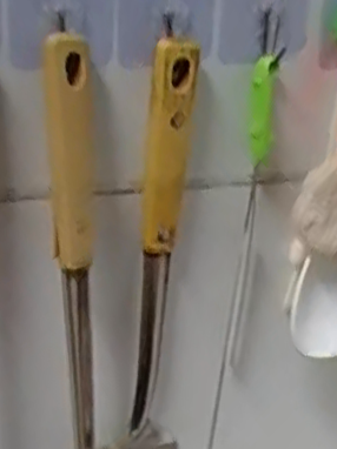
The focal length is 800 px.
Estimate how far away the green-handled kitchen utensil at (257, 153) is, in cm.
50.6
